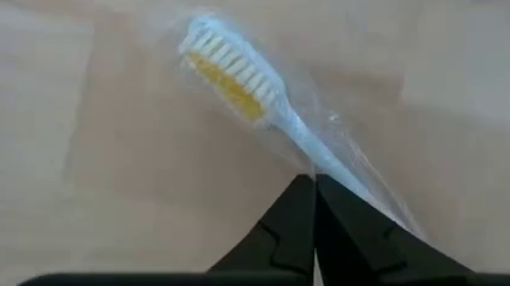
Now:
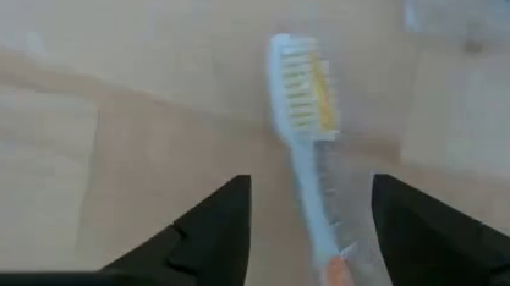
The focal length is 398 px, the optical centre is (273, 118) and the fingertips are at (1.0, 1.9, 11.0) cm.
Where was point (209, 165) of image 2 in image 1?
[203, 97]
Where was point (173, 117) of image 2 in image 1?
[167, 49]
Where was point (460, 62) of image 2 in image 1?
[465, 5]
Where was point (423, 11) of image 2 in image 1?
out of view
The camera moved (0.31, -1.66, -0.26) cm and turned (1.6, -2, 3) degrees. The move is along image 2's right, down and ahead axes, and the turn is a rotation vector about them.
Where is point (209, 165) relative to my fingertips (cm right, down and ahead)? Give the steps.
In image 1: (203, 97)
Lens distortion: small
With the camera's turn undone = (203, 97) rotated by (-1.6, 2, -3) degrees = (217, 112)
Disparity in y = 112 - 165 = -53 px
Pixels from centre = 112 - 118 = -6 px
Depth = (focal length * move down - pixels from centre * move ahead) / disparity = (398 * (-1.66) - (-6) * (-0.26)) / (-53) = (-660.68 - 1.56) / (-53) = -662.24 / (-53) = 12.5 cm
Right of the camera = (x - centre x) * depth / focal length = (209 - 273) * 12.5 / 398 = -2.0 cm
Down from the camera = (y - centre y) * depth / focal length = (165 - 118) * 12.5 / 398 = 1.5 cm
From the fingertips = (right, down, depth) - fingertips = (-2.0, 1.5, 12.5) - (1.0, 1.9, 11.0) = (-3.0, -0.4, 1.5) cm
Between the fingers? no
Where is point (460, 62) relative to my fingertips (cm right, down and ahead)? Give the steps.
In image 1: (465, 5)
Lens distortion: small
With the camera's turn undone = (465, 5) rotated by (-1.6, 2, -3) degrees = (475, 5)
Disparity in y = 5 - 62 = -57 px
Pixels from centre = 5 - 118 = -113 px
Depth = (focal length * move down - pixels from centre * move ahead) / disparity = (398 * (-1.66) - (-113) * (-0.26)) / (-57) = (-660.68 - 29.38) / (-57) = -690.06 / (-57) = 12.1 cm
Right of the camera = (x - centre x) * depth / focal length = (460 - 273) * 12.1 / 398 = 5.7 cm
Down from the camera = (y - centre y) * depth / focal length = (62 - 118) * 12.1 / 398 = -1.7 cm
From the fingertips = (right, down, depth) - fingertips = (5.7, -1.7, 12.1) - (1.0, 1.9, 11.0) = (4.7, -3.6, 1.1) cm
Between the fingers? no
